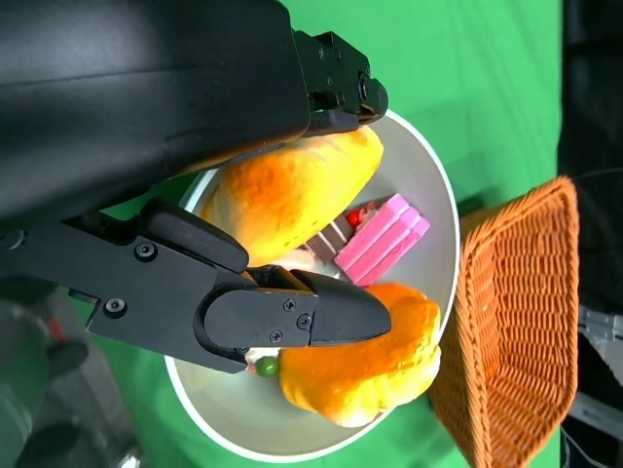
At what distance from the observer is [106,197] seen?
0.235 feet

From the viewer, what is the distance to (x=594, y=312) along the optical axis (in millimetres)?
897

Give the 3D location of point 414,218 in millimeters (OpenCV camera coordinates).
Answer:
(60, -10, 239)

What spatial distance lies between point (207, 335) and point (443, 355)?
294 millimetres

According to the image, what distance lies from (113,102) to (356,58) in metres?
0.105

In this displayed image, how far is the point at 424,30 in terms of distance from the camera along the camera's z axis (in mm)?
329

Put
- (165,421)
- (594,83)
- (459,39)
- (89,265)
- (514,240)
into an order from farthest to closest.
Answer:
(594,83), (514,240), (459,39), (165,421), (89,265)

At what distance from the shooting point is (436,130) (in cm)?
36.0

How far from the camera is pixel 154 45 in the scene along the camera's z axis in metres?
0.069

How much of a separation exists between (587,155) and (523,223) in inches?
21.47

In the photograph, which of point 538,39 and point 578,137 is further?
point 578,137

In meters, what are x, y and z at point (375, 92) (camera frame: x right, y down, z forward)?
(0.023, -0.059, 0.157)

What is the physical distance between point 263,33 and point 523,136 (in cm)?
43.5

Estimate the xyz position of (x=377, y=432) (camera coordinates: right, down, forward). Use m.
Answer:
(0.061, 0.204, 0.393)

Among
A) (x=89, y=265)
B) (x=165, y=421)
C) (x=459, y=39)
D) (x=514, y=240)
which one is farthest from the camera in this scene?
(x=514, y=240)

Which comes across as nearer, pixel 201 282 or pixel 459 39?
pixel 201 282

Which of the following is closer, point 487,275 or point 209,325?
point 209,325

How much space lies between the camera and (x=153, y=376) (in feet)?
0.842

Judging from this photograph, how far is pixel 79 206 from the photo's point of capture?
6.9 cm

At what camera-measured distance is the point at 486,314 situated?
43.8 cm

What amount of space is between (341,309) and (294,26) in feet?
0.707

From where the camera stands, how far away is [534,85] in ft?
1.432

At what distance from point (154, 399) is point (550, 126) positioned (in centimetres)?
51.4
